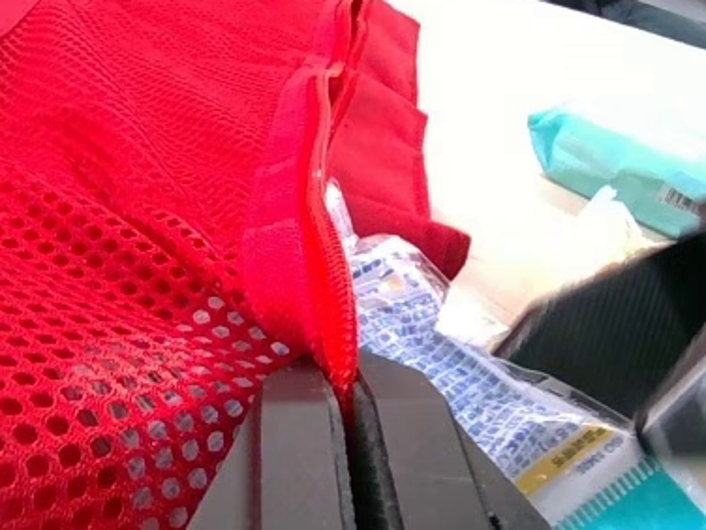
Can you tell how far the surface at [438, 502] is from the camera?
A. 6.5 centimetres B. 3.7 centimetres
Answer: A
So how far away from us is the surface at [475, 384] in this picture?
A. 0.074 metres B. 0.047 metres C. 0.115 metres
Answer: C
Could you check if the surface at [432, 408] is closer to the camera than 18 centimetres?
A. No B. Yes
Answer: B
